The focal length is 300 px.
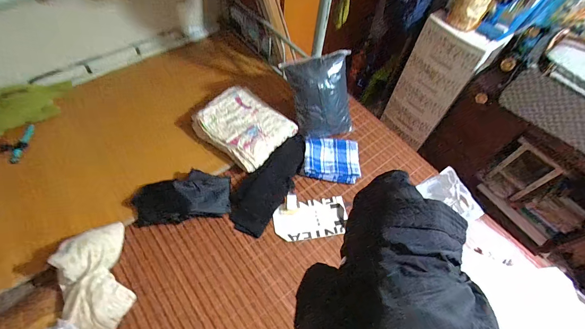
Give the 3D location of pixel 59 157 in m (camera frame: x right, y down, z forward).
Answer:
(-1.020, -0.029, 1.301)

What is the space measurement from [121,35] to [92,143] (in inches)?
24.61

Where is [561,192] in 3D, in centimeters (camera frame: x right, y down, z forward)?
(120.8, 12.8, 133.8)

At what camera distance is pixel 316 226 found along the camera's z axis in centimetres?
124.9

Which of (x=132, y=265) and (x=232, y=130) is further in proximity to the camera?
(x=232, y=130)

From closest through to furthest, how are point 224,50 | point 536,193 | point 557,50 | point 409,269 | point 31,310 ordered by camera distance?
point 409,269 < point 31,310 < point 557,50 < point 536,193 < point 224,50

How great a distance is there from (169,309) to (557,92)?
5.427ft

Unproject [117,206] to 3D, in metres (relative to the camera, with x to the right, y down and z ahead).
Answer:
(-0.729, 0.174, 1.240)

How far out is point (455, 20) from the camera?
1393 millimetres

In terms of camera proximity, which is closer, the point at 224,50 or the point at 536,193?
the point at 536,193

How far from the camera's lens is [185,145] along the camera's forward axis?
4.626 feet

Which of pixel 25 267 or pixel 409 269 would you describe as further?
pixel 25 267

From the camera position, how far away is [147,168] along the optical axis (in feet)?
4.361

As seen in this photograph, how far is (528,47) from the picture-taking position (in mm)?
1337

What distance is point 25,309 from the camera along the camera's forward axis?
39.43 inches

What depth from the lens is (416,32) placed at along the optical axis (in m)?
1.536

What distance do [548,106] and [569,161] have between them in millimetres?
248

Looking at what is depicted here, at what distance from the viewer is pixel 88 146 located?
1.345 m

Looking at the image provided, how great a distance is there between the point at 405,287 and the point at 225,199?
1.107 metres

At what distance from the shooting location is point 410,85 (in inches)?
66.73

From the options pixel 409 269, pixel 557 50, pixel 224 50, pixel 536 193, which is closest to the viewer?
pixel 409 269

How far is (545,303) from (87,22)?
7.480 ft

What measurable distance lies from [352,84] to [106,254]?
5.781ft
